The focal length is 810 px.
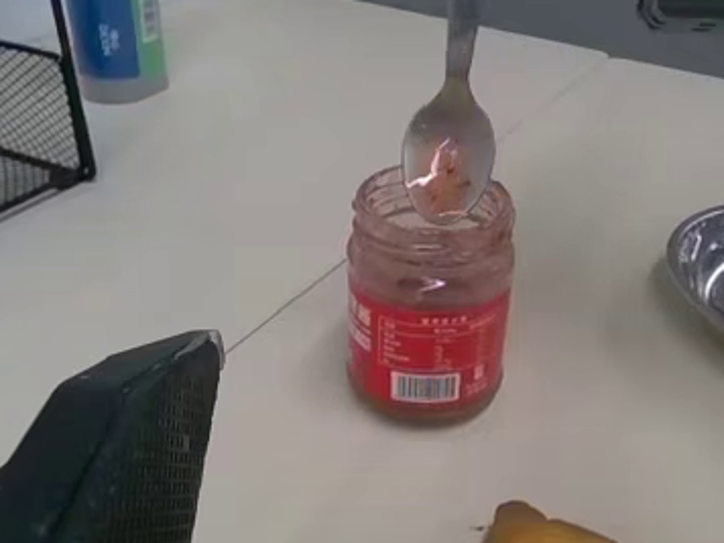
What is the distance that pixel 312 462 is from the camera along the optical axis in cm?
26.7

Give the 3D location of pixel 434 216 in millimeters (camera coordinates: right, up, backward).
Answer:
(23, 17, -251)

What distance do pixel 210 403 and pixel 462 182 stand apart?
158mm

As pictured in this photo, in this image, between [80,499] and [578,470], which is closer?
[80,499]

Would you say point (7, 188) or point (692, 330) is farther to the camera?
point (7, 188)

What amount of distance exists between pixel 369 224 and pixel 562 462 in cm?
10.3

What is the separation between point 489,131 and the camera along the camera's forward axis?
0.243 m

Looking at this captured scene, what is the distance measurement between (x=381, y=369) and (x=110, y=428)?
0.662 ft

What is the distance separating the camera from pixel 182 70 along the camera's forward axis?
59.6cm

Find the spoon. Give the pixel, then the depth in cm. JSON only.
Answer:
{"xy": [452, 116], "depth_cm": 23.6}

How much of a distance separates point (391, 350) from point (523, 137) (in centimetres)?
27.2

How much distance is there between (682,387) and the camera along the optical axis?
0.974 ft

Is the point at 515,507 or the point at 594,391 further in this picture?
the point at 594,391

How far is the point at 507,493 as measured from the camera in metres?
0.254

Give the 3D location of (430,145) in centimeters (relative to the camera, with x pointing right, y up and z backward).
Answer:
(2.0, 3.7, -24.1)

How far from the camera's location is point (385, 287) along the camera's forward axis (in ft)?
0.836

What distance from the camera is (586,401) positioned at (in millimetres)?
291

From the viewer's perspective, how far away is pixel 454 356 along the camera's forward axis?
0.865 feet
